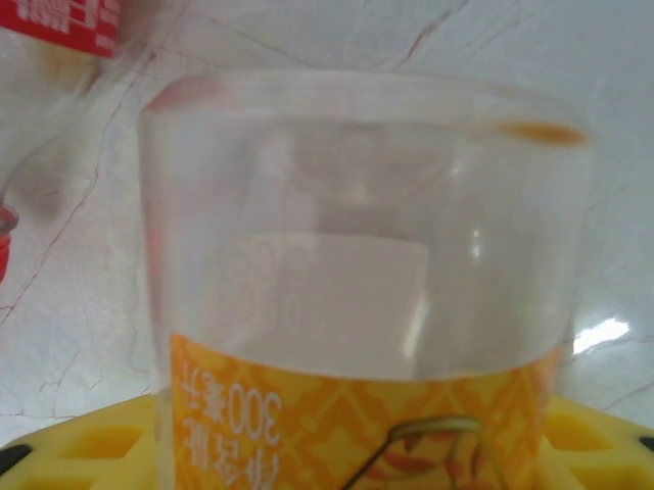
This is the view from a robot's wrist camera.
### What distance separates the orange label at (317, 419) from the camera?
Measured from the camera, the orange label at (317, 419) is 4 cm away.

### What distance is the point at (106, 444) from the camera at?
The photo places the point at (106, 444) at a depth of 7 cm.

### Estimate the distance that separates the point at (564, 296) and the point at (29, 141).
Straight-line distance, the point at (564, 296) to the point at (29, 141): 14 cm.

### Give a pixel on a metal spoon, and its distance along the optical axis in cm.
No metal spoon in view, so I can't say.

